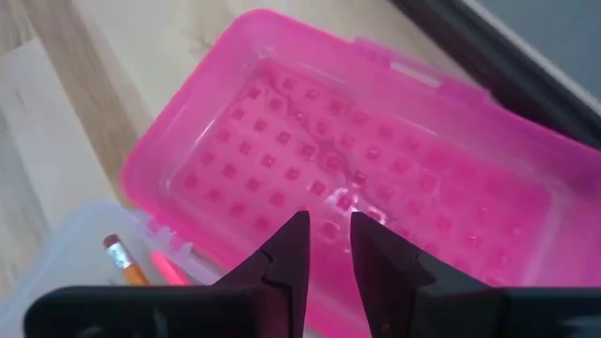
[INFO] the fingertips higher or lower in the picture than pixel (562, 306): higher
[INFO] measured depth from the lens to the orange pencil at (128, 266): 16.5 cm
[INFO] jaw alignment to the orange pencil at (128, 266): 10.5 cm left, 5.1 cm down
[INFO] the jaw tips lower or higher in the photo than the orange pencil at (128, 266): higher
